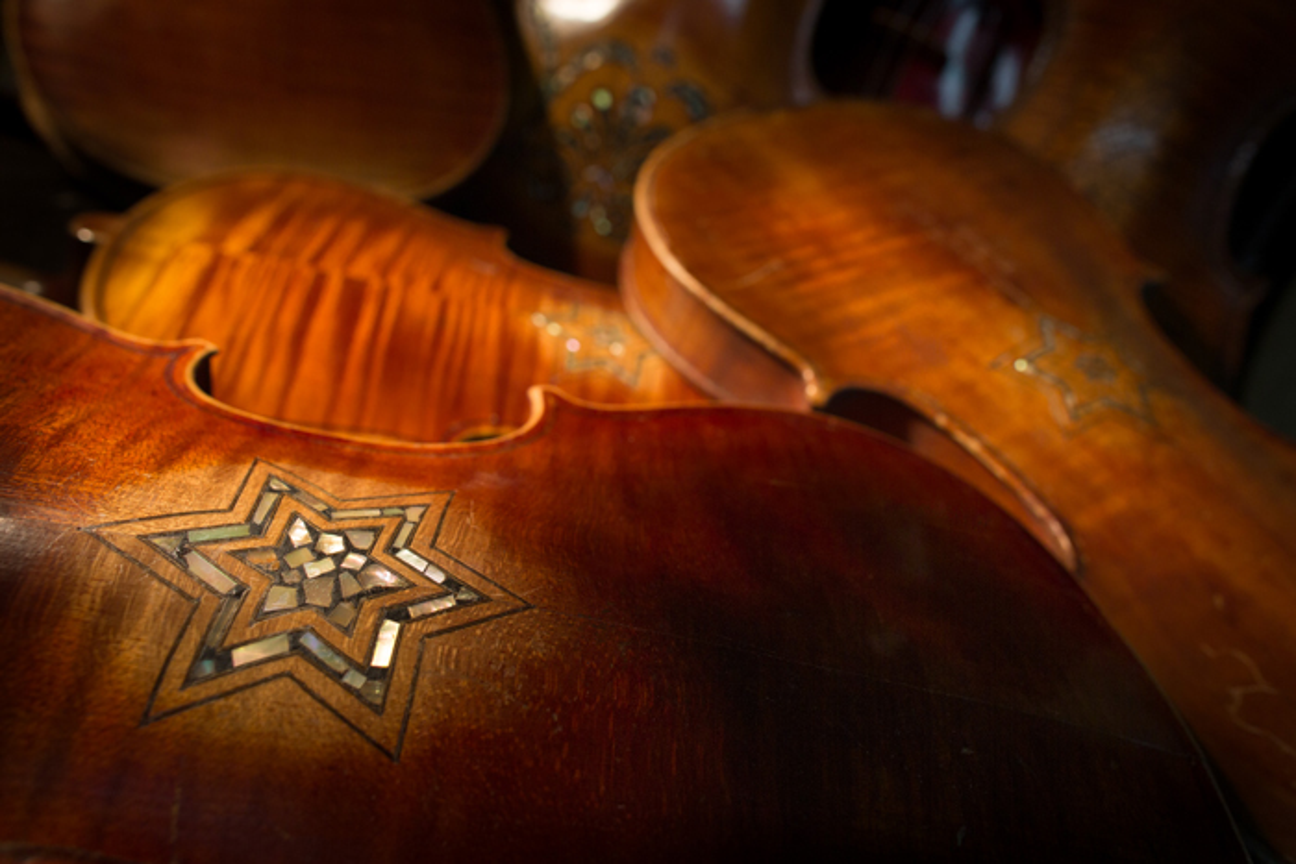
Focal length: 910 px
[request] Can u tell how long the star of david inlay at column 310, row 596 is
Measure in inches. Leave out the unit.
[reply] 3.1
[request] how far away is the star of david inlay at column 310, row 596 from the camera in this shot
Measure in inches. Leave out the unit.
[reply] 6.4
